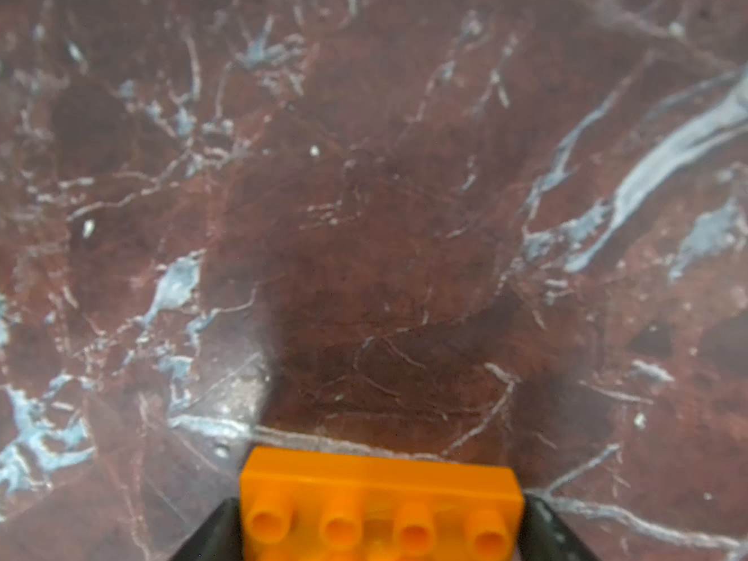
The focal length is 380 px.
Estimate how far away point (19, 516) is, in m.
0.104
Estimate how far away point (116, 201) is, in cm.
8.0
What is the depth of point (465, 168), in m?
0.076
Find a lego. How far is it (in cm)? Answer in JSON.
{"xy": [393, 530], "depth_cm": 7.9}
